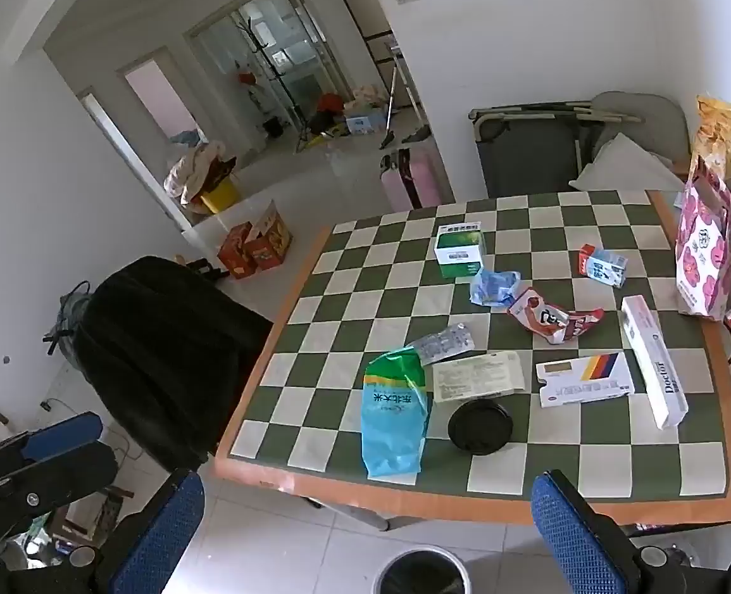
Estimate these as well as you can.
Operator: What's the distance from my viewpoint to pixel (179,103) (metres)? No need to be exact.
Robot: about 3.81 metres
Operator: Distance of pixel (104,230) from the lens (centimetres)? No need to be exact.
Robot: about 215 centimetres
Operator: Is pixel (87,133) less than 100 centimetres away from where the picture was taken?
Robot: no
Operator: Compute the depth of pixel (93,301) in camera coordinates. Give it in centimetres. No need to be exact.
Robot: about 96 centimetres
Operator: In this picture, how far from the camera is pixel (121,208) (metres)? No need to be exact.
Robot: about 2.30 metres
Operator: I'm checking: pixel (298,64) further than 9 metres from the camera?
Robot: no
